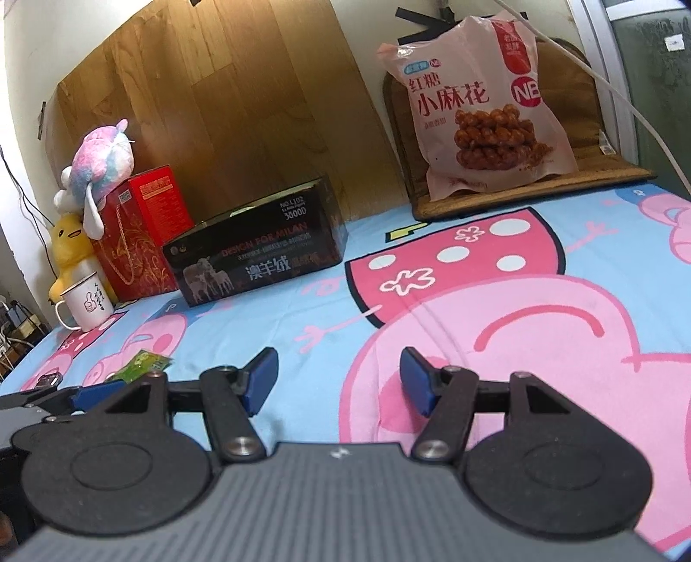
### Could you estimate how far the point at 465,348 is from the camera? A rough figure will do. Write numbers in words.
Sixteen centimetres.

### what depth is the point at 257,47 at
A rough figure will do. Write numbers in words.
Thirty-nine centimetres.

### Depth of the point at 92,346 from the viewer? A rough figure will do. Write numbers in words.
Thirty-seven centimetres.

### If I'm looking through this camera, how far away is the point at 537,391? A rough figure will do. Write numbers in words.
Seven centimetres.

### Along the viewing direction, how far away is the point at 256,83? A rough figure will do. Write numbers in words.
Forty-two centimetres.

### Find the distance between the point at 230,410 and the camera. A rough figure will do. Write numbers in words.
Seven centimetres.

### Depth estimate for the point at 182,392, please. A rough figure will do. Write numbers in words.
Eight centimetres.

